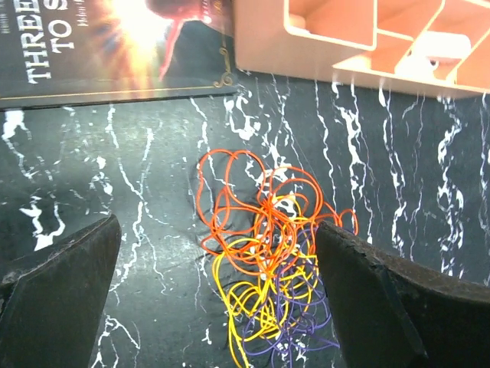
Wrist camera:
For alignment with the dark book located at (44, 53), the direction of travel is left.
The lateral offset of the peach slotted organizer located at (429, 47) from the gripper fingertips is 21.0 cm to the right.
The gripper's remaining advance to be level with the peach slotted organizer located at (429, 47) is 23.1 cm.
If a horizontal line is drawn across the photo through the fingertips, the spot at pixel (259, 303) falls below it.
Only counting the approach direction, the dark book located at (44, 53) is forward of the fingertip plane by 14.4 cm.
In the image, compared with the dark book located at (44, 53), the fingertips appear lower.
